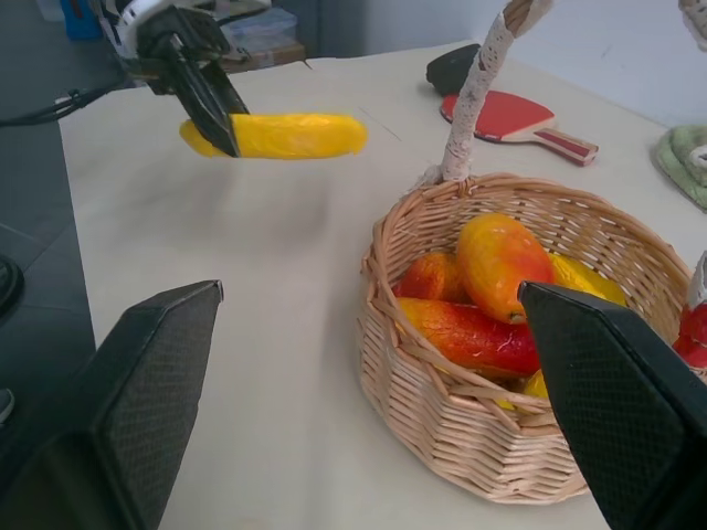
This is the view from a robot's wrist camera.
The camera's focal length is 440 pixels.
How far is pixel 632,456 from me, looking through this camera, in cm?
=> 6.3 cm from the camera.
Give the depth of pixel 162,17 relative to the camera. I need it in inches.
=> It's 10.7 in away.
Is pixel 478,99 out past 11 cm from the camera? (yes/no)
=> yes
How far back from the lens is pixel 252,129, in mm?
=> Around 273 mm.
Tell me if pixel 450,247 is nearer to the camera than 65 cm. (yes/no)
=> yes
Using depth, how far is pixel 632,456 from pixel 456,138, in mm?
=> Estimated: 251 mm.
